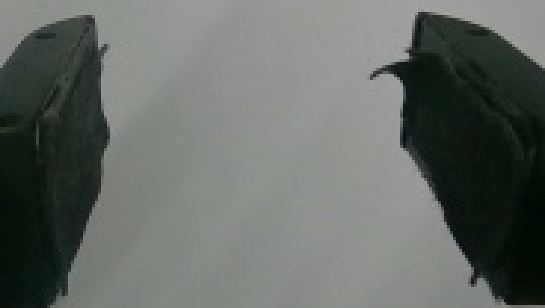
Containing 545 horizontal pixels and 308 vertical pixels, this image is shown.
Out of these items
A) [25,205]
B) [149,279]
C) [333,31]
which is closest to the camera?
[25,205]

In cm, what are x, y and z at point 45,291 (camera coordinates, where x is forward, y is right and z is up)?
(8.0, -2.8, -1.7)

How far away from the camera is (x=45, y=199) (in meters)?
0.076

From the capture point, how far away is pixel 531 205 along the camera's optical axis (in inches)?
3.17

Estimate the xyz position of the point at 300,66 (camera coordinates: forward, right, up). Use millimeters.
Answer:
(204, 8, 28)

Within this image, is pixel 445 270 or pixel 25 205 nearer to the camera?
pixel 25 205

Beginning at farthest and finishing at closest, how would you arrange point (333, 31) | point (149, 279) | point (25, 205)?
1. point (333, 31)
2. point (149, 279)
3. point (25, 205)

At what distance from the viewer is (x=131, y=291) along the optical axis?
0.184 m

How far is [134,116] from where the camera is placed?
191 mm

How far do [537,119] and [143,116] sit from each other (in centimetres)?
13.3

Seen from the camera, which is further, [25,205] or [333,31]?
[333,31]

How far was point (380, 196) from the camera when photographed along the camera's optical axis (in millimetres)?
203

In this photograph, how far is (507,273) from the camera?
0.279 feet

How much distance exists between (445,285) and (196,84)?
0.096 meters

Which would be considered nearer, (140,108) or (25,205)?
(25,205)

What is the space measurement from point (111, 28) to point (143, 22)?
1.0cm

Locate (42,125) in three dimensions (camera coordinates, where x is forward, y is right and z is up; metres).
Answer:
(0.075, -0.028, 0.003)

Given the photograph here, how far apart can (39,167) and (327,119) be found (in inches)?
5.37

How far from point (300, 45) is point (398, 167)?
48 mm

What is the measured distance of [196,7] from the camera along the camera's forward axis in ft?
0.654

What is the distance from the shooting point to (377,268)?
0.200 metres

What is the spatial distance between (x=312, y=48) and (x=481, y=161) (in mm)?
124

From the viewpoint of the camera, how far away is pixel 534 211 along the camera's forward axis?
0.081 metres
